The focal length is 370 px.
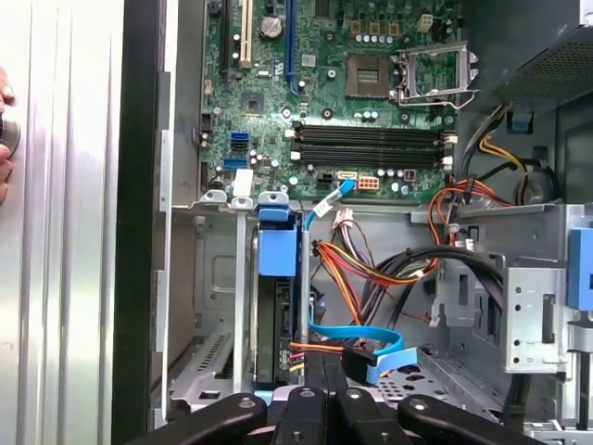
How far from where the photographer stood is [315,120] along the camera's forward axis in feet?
1.16

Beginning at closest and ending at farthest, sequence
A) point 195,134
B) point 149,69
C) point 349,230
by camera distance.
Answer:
point 149,69
point 195,134
point 349,230

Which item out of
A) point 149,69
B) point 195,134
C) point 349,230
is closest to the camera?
point 149,69

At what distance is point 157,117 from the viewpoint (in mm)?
197

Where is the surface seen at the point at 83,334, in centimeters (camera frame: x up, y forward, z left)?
(-10.8, 36.6, 21.5)

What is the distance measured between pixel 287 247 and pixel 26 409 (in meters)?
0.35

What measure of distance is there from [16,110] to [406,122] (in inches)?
15.16

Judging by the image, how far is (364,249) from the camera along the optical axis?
1.191 feet

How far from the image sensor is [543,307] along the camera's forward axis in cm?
21.0

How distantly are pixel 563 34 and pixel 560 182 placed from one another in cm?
17.9

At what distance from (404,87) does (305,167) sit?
0.12 meters

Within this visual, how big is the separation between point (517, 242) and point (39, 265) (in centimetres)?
42.8

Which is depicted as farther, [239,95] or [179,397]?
[239,95]

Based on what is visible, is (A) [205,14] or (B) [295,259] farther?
(A) [205,14]

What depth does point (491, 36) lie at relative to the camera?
0.31 m

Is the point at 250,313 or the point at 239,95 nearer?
the point at 250,313

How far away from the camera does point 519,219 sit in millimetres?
254

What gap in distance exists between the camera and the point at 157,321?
0.20 meters

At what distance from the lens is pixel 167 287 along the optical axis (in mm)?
201

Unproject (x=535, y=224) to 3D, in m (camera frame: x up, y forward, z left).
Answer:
(0.002, 0.238, -0.157)

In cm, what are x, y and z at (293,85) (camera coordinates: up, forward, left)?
(13.1, 33.8, 0.3)

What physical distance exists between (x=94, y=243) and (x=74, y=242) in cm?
2.0

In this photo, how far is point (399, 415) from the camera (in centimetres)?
10.4
